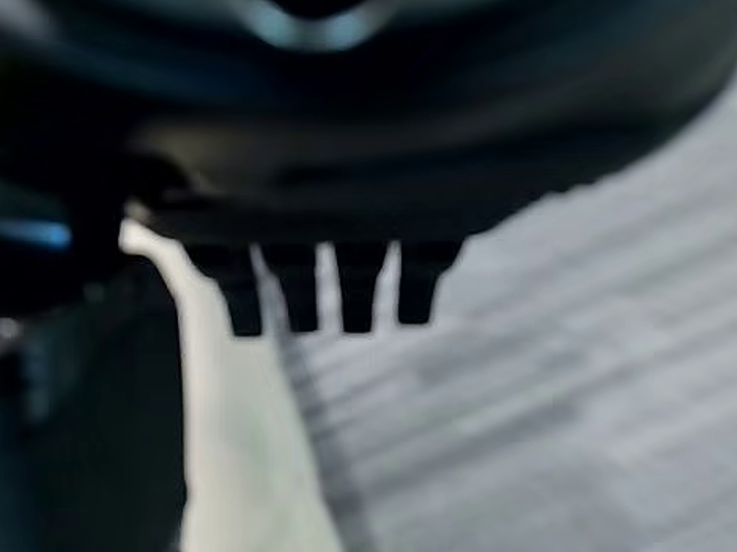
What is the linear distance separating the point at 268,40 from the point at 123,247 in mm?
38

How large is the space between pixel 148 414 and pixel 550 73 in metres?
0.076

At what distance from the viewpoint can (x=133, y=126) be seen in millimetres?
52

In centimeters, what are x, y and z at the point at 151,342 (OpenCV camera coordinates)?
(-3.6, 1.1, 7.7)

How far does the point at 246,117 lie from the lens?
5.2 centimetres

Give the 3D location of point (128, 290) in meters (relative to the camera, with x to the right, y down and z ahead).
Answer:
(-0.036, 0.002, 0.070)

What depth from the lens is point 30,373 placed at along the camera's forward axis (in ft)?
0.180

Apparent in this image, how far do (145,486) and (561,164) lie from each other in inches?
3.26

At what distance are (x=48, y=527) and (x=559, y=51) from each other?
0.085 m

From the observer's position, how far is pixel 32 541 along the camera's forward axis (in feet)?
0.193

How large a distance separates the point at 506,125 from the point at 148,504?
83 mm

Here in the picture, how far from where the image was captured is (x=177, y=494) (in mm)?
89

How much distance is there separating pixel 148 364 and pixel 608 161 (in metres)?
0.074

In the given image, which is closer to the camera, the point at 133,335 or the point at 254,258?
the point at 133,335

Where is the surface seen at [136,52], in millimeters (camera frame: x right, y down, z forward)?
(-22, -21, 47)

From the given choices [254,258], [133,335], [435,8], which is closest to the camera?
[435,8]

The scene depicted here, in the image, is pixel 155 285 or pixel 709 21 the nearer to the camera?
pixel 709 21

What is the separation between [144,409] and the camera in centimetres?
7.7

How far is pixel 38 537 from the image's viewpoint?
0.059 m

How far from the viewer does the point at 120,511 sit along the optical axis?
0.073m

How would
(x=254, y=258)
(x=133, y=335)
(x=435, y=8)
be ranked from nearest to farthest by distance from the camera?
(x=435, y=8), (x=133, y=335), (x=254, y=258)

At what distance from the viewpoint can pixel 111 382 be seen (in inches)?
2.68
